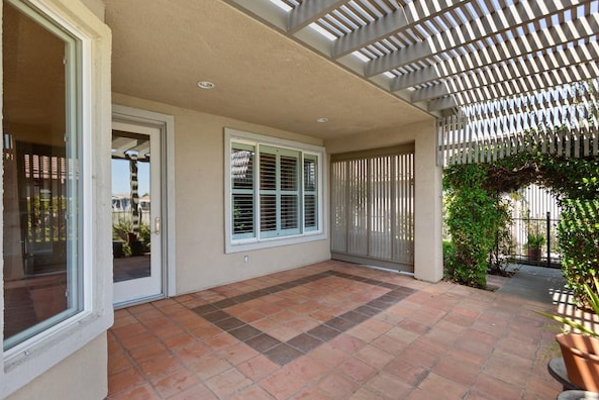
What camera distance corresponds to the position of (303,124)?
5.04m

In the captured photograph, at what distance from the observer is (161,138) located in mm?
3908

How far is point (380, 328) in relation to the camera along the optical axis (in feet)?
10.0

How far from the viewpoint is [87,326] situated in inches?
68.2

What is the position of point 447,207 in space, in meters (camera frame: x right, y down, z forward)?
(2.56, 0.13, 5.03)

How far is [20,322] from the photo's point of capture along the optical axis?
4.71 ft

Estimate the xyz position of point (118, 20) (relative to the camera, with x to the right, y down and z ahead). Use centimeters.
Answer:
(-133, -131, 208)

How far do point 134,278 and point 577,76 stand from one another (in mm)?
5651

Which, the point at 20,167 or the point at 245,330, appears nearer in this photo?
the point at 20,167

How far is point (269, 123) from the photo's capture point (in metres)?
4.96

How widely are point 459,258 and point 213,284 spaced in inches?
159

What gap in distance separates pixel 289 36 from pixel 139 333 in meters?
3.15

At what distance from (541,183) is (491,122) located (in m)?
1.52

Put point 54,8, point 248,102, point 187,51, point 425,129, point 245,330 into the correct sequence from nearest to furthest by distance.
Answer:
point 54,8 → point 187,51 → point 245,330 → point 248,102 → point 425,129

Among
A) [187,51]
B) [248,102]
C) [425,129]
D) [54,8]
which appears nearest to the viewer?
[54,8]

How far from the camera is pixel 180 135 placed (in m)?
4.02

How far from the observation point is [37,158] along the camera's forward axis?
1.84 m

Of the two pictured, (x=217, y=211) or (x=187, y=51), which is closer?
(x=187, y=51)

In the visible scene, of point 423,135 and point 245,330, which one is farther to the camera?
point 423,135

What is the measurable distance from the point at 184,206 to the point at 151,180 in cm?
56

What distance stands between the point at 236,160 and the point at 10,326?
3670 millimetres

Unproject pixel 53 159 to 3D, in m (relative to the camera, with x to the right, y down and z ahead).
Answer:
(-1.66, -0.27, 1.89)

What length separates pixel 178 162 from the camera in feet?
13.1
